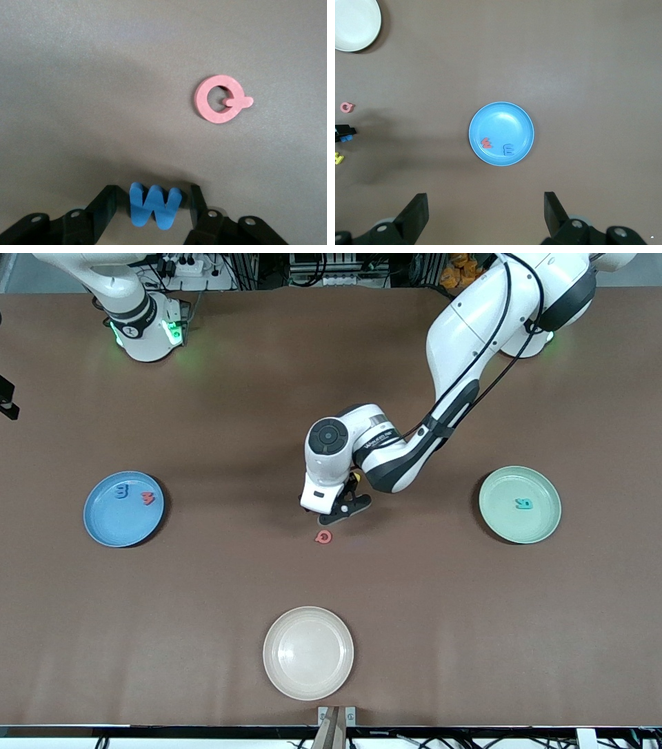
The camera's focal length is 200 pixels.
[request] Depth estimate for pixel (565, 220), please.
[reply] about 0.112 metres
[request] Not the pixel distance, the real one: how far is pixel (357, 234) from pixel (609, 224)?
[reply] about 0.840 metres
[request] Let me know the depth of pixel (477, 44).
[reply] about 0.603 metres
